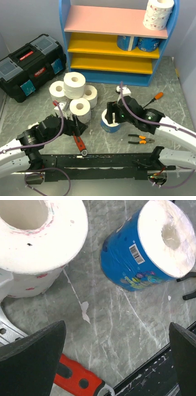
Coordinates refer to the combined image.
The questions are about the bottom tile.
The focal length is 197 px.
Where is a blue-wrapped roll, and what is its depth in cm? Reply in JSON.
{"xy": [148, 245], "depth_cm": 23.8}
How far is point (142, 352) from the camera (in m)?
0.33
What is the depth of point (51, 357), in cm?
12.0
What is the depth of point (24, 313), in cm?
24.7
